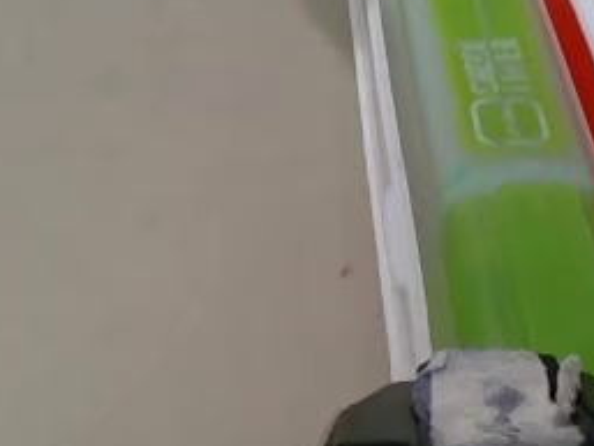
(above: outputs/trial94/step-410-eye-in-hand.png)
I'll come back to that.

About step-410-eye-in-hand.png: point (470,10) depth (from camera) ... 6.8 in.
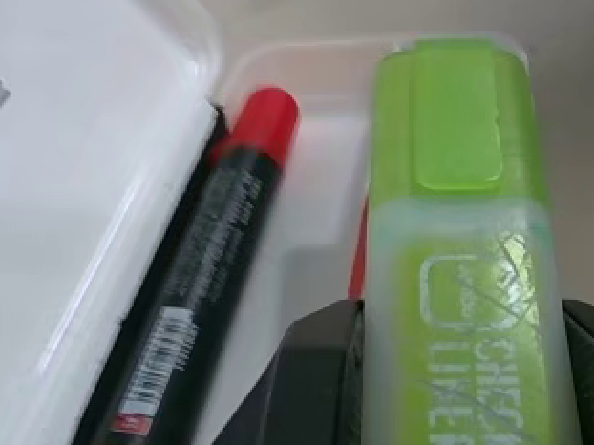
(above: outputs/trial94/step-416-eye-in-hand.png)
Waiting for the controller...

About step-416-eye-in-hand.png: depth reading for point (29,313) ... 5.5 in.
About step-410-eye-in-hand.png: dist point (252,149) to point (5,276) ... 1.9 in.
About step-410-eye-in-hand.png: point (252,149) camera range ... 6.9 in.
